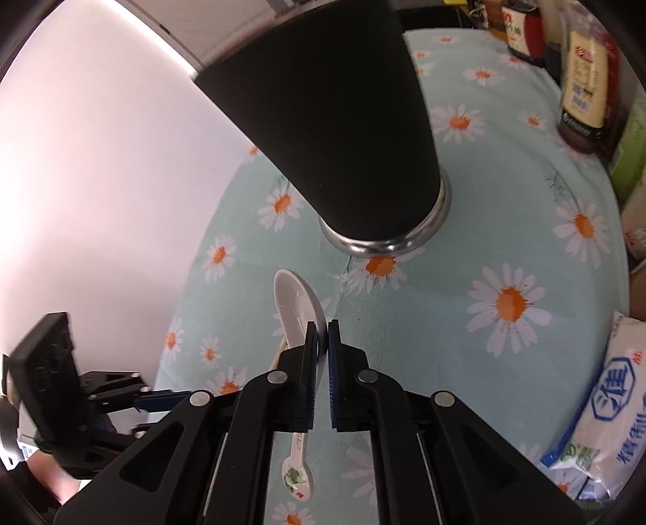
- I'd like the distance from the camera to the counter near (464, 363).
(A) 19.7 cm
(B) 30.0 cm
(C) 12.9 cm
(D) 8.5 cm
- C
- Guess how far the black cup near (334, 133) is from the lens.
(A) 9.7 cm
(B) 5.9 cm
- A
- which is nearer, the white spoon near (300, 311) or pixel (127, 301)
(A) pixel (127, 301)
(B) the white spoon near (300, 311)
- B
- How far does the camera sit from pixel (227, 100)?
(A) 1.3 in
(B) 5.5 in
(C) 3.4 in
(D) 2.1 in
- C
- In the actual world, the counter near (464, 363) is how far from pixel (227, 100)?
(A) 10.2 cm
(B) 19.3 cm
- B
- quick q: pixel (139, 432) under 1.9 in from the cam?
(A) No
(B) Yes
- A
